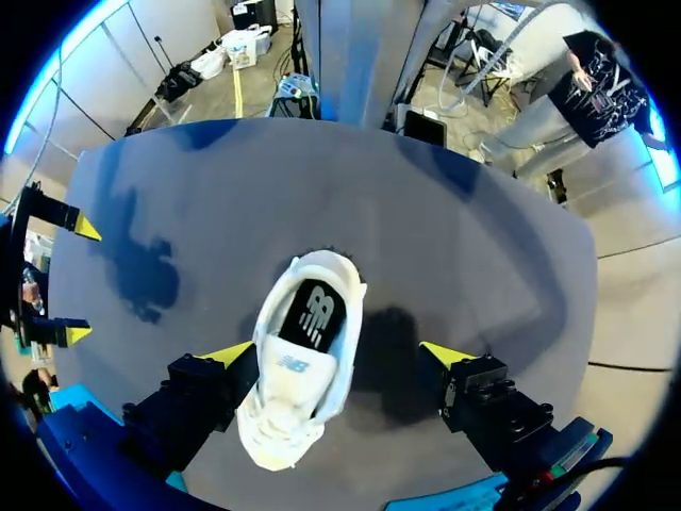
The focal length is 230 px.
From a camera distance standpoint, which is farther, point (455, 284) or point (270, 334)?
point (455, 284)

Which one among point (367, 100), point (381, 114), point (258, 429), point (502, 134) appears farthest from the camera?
point (502, 134)

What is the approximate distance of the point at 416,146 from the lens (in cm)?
31.2

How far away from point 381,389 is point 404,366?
0.140ft

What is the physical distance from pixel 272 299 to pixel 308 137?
0.25 meters

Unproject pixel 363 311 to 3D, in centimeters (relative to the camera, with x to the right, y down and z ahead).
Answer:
(3.1, 6.3, 27.3)

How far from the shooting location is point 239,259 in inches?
10.75

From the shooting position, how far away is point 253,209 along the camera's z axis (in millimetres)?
284

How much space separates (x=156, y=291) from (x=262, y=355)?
0.759ft

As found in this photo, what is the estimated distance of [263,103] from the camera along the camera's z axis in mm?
1198

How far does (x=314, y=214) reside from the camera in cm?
28.7

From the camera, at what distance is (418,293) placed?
0.28 metres

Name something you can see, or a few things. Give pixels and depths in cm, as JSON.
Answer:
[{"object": "shoe", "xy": [286, 409], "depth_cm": 16.4}, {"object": "dark insole", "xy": [316, 315], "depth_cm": 22.6}]

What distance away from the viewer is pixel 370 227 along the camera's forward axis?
11.33 inches

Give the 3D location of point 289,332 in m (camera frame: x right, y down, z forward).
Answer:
(-0.048, 0.071, 0.211)

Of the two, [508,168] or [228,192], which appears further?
[508,168]

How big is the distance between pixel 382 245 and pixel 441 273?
0.09 m

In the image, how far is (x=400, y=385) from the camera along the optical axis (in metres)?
0.26
